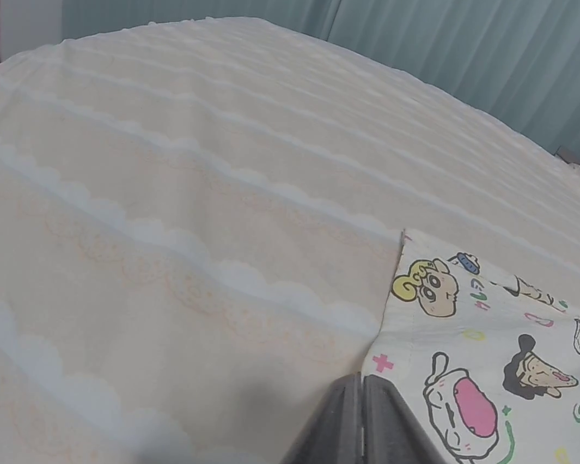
1. Estimate how far from the lens the spot at pixel (456, 85) is.
Somewhere near 99.4 centimeters.
2. How far do you reckon the spot at pixel (139, 301) is from the spot at pixel (456, 85)?
roughly 134.1 centimeters
3. How far would I have to move to get from the spot at pixel (443, 74) to the spot at pixel (166, 105) in a straight line?
Best guess: 119.3 centimeters.
